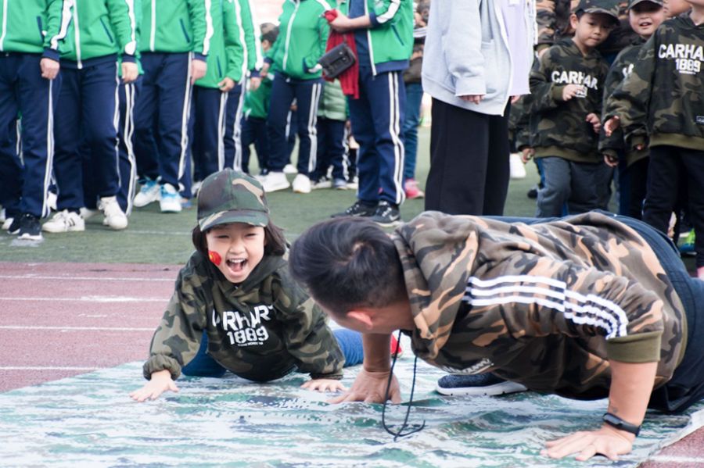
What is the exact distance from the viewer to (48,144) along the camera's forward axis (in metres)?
14.8

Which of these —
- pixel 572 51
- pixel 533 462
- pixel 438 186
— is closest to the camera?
pixel 533 462

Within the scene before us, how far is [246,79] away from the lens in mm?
21891

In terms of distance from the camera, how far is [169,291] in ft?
38.9

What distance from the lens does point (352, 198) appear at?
21000 millimetres

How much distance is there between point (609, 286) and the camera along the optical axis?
518cm

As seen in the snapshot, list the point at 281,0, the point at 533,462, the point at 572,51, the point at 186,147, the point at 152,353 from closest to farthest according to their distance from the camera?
the point at 533,462
the point at 152,353
the point at 572,51
the point at 186,147
the point at 281,0

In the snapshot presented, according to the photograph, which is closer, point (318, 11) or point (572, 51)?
point (572, 51)

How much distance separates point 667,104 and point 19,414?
18.2ft

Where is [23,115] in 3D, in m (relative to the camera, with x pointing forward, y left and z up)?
(14.58, 2.15, 0.78)

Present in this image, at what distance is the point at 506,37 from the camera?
34.4 ft

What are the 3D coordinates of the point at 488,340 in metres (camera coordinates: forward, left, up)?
(5.43, -0.33, -0.26)

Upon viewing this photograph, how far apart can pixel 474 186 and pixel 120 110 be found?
23.9 ft

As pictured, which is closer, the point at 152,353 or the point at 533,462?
the point at 533,462

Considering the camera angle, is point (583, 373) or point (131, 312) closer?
point (583, 373)

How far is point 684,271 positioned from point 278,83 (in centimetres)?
1543

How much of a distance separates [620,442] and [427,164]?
83.2 feet

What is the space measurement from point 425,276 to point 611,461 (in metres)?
0.73

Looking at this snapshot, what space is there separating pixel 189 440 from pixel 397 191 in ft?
32.6

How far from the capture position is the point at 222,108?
65.8 ft

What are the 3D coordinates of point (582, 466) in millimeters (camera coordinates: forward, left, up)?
(5398, -558, -562)

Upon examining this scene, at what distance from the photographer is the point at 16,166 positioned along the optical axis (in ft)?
49.5

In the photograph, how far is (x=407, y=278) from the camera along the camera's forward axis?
16.8 feet
